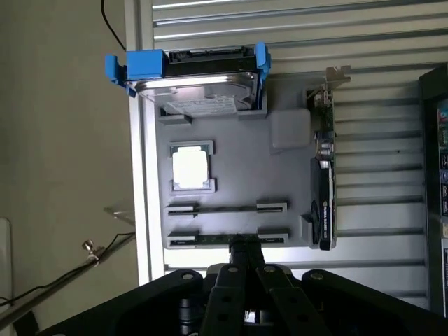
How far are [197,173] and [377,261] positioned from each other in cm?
24.6

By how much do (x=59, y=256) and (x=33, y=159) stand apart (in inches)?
18.74

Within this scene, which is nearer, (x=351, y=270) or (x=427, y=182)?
(x=427, y=182)

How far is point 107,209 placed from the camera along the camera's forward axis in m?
1.247

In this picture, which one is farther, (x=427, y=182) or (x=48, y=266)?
(x=48, y=266)

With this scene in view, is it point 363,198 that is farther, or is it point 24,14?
point 24,14

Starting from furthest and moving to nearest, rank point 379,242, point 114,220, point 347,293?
point 114,220 > point 379,242 > point 347,293

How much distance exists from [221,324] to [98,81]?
138.4cm

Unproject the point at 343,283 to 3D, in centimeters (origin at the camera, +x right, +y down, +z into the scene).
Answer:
(4.3, 4.0, 9.8)

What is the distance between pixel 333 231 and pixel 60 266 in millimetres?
1398

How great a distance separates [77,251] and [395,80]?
1382mm

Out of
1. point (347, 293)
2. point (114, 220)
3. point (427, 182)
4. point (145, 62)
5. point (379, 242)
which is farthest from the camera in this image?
point (114, 220)

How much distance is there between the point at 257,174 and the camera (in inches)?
13.35

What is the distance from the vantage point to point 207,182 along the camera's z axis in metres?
0.334

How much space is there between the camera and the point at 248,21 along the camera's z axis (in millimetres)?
346

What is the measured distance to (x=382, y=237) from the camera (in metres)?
0.337

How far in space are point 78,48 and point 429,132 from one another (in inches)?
55.67

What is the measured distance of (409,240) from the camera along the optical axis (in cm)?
33.4

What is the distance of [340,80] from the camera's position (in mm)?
217

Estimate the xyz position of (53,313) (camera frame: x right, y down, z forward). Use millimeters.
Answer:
(-810, 678, 1298)

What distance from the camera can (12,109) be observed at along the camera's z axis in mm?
1302

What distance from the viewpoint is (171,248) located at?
0.344m

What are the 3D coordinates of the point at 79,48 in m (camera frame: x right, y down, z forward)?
(-0.666, -0.566, 1.260)
